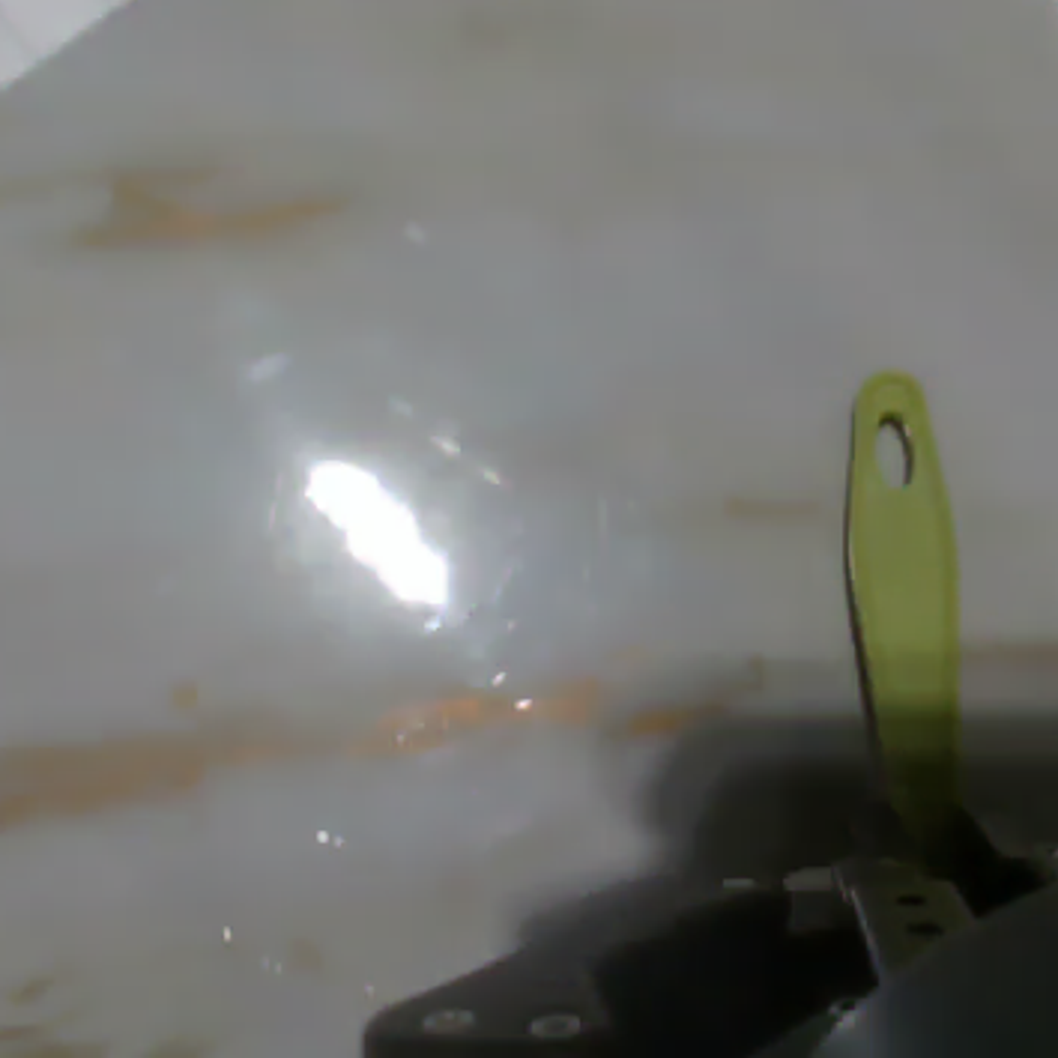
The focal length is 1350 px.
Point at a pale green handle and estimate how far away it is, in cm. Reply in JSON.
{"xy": [904, 605], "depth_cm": 21.1}
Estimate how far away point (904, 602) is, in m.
0.211
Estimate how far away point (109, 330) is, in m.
0.223
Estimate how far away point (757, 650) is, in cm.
22.7
